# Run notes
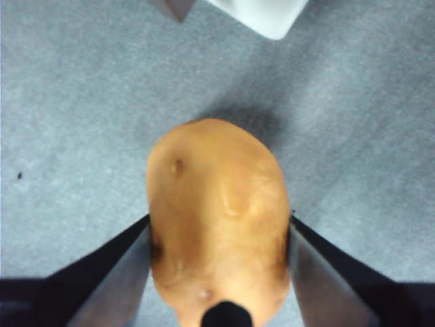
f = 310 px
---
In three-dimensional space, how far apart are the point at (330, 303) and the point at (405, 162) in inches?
about 4 inches

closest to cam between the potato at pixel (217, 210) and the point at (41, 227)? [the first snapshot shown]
the potato at pixel (217, 210)

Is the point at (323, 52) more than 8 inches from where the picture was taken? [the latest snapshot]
nope

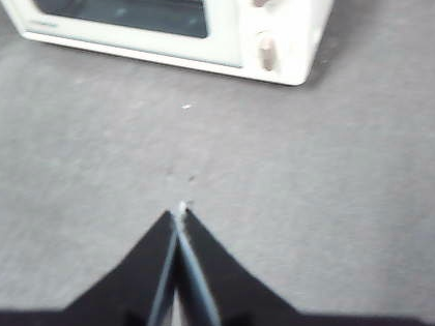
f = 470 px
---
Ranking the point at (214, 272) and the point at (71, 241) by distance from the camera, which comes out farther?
the point at (71, 241)

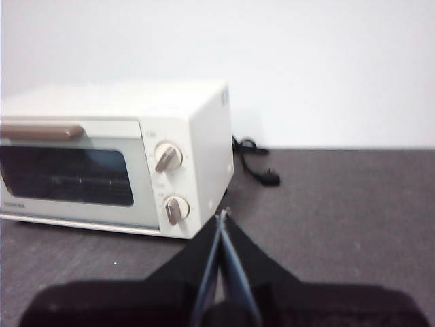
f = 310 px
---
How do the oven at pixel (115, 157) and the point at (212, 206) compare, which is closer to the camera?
the oven at pixel (115, 157)

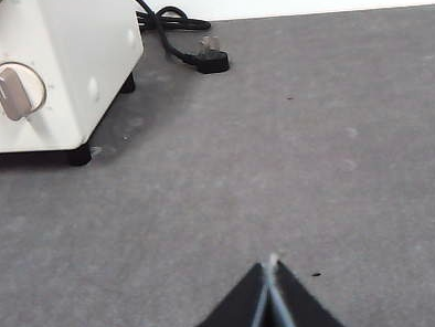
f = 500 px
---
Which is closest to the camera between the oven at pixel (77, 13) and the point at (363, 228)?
the point at (363, 228)

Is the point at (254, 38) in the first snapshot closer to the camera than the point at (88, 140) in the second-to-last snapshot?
yep

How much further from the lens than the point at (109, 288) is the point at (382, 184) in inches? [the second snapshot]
about 14 inches

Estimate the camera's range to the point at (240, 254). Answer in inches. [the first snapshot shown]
about 4 inches

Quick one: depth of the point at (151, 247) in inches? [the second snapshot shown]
about 4 inches

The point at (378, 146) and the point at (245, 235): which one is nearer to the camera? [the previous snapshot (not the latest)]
the point at (245, 235)

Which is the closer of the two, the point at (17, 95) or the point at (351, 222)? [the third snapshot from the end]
the point at (351, 222)

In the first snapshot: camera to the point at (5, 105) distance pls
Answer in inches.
about 6 inches

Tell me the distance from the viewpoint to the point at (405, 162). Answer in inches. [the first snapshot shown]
about 6 inches

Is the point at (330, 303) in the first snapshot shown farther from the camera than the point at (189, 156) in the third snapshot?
nope

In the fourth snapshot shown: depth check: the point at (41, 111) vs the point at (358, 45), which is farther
the point at (358, 45)

